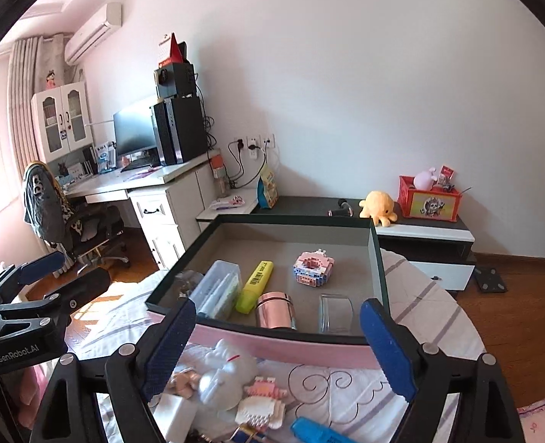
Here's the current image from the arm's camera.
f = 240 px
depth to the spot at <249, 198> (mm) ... 1355
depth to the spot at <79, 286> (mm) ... 102
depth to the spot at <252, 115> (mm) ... 1291
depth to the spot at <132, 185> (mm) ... 1087
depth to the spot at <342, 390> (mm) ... 182
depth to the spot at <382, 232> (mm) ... 997
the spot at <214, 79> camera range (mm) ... 1238
